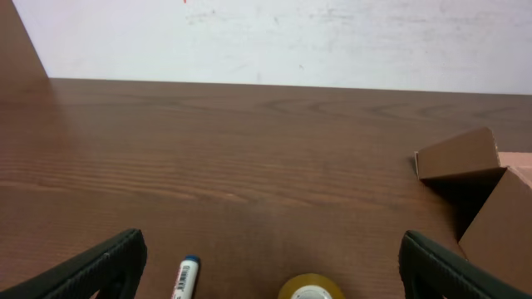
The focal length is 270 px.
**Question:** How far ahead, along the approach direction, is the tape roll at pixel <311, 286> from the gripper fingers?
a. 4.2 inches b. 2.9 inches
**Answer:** b. 2.9 inches

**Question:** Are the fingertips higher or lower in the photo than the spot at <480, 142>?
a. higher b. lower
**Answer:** b. lower

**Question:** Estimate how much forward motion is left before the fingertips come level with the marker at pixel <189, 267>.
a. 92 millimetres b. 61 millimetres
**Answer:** a. 92 millimetres

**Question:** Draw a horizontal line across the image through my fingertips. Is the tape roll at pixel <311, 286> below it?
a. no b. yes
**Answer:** b. yes

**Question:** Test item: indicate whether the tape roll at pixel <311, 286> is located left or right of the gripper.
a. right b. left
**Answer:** a. right

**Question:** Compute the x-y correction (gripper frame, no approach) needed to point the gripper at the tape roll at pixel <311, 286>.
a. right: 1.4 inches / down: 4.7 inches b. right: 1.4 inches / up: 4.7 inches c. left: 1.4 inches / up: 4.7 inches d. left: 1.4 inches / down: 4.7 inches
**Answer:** a. right: 1.4 inches / down: 4.7 inches

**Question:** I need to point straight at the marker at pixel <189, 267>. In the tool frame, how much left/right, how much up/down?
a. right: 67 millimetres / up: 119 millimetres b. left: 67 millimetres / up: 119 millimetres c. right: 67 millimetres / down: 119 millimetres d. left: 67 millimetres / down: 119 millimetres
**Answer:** d. left: 67 millimetres / down: 119 millimetres

